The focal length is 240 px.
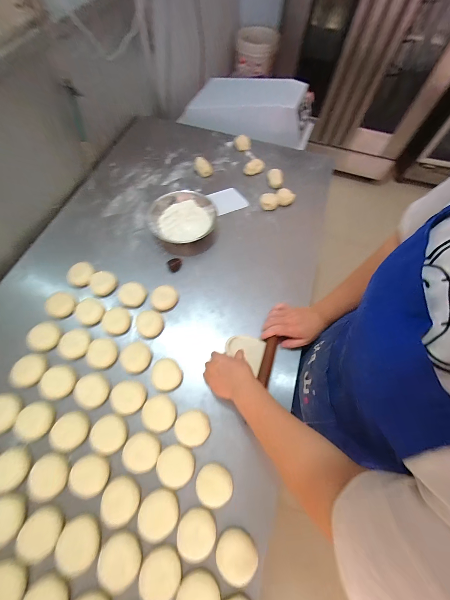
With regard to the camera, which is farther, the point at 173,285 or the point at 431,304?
the point at 173,285

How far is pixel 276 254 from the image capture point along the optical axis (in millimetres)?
728

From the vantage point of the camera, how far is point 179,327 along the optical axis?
594 mm

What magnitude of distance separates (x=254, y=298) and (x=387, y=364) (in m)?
0.460

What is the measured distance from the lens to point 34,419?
1.558 ft

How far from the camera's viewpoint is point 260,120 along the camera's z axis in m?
0.952

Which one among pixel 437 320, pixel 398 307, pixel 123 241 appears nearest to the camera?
pixel 437 320

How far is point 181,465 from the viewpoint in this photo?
45.9 centimetres

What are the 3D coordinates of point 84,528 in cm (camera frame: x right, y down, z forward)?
(-24.5, 40.0, 41.9)

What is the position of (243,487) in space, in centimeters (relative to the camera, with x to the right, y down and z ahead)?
(3.6, 35.9, 45.9)

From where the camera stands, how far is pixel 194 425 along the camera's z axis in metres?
0.475

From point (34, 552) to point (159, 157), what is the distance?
104.2 centimetres

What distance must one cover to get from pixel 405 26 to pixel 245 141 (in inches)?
49.37

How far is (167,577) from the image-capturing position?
1.269 feet

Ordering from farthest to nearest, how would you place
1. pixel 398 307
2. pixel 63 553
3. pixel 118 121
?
1. pixel 118 121
2. pixel 63 553
3. pixel 398 307

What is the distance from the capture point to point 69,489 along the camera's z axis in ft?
1.434

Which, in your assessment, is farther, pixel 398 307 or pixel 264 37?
pixel 264 37

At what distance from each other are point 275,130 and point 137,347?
3.325 ft

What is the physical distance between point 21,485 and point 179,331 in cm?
39.9

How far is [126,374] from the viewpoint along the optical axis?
1.742ft

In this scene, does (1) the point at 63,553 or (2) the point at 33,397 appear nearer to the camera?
(1) the point at 63,553

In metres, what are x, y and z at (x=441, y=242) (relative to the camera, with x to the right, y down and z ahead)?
(0.196, -0.052, 0.216)

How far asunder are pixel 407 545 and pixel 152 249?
694 millimetres
